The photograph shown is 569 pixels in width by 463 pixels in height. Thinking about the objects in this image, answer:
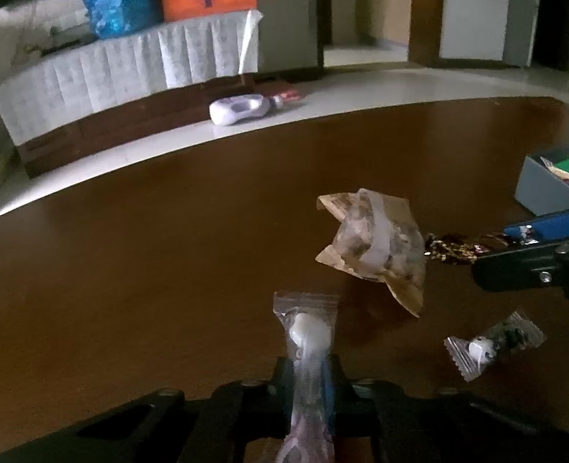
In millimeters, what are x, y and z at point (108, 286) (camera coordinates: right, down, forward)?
(-113, 33, 222)

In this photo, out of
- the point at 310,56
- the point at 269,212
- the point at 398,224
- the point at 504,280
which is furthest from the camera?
the point at 310,56

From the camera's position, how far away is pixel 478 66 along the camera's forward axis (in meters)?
2.615

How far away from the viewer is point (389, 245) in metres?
0.180

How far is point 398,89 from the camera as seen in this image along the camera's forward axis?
197.2cm

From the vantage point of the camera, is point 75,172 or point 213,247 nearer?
point 213,247

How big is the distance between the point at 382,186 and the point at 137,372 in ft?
0.717

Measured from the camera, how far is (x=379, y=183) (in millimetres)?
292

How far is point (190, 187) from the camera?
307 mm

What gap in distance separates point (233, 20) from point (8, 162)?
1372 millimetres

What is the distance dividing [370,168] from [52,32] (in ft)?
6.477

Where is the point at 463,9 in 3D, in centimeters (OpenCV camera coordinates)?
(129.3, -171.6, 226.2)

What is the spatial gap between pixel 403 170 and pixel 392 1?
3.166 meters

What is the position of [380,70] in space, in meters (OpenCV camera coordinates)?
(0.621, -1.093, 2.321)

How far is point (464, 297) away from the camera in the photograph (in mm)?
194

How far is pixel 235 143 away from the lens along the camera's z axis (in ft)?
1.208

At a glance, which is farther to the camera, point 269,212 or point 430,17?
point 430,17

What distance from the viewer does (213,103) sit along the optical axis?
1606mm

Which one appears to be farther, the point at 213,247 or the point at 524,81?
the point at 524,81

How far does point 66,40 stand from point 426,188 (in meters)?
2.003

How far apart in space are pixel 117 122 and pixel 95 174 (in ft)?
0.944

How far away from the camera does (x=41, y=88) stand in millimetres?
1274

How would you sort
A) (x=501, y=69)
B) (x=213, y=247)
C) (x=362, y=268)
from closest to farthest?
(x=362, y=268) → (x=213, y=247) → (x=501, y=69)
